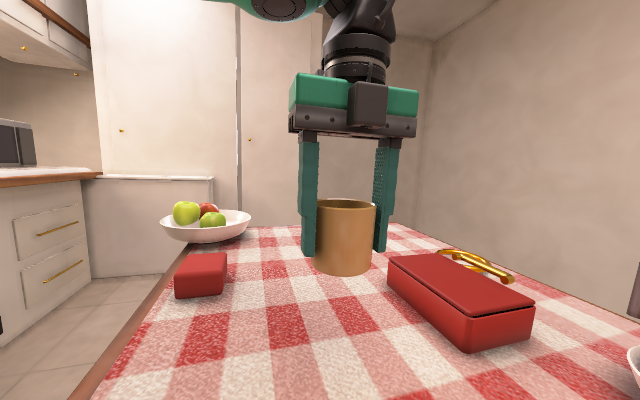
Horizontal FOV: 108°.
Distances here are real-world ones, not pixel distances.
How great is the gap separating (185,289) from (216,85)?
2279 mm

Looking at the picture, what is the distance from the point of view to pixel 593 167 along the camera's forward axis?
1804 millimetres

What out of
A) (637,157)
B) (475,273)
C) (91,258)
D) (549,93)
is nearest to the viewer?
(475,273)

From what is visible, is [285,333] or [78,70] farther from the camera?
[78,70]

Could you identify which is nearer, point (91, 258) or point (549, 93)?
point (91, 258)

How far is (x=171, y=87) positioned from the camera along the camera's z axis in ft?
6.847

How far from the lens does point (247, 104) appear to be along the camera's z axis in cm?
228.2

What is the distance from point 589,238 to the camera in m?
1.826

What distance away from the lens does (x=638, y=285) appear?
415 mm

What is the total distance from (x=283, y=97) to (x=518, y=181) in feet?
8.162

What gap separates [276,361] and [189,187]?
207.9 cm

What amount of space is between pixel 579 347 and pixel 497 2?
3529 mm

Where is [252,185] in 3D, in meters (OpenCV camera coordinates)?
(-0.698, -0.150, 2.413)

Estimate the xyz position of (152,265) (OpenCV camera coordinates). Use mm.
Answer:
(-1474, 576, 2053)

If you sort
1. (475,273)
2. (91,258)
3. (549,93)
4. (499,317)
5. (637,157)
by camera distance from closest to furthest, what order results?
1. (499,317)
2. (475,273)
3. (637,157)
4. (91,258)
5. (549,93)

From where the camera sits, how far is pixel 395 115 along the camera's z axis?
0.776ft

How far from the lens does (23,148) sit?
1.468 metres

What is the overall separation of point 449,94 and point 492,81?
587mm

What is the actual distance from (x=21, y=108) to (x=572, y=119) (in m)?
4.997

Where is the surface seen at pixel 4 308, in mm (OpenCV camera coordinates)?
(-1681, 578, 1243)

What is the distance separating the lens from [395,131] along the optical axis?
0.238 meters

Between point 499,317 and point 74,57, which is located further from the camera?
point 74,57

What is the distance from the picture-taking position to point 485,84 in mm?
2633
